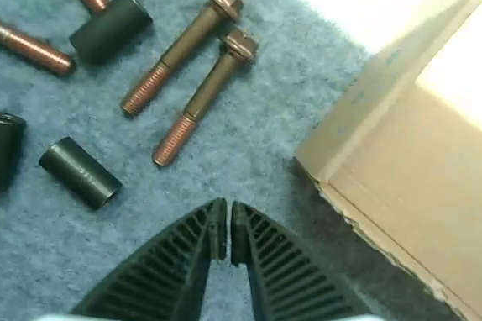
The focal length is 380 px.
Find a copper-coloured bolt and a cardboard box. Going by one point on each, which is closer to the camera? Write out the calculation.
Copper-coloured bolt: at (240, 46), depth ~ 16.9 cm
Cardboard box: at (408, 156), depth ~ 19.5 cm
Compare the depths: 16.9 < 19.5
Closer to the camera: copper-coloured bolt
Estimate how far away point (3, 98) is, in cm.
17.9
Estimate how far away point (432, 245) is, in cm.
20.2
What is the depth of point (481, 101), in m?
0.19
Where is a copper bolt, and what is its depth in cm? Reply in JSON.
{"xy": [44, 55], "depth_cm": 17.1}
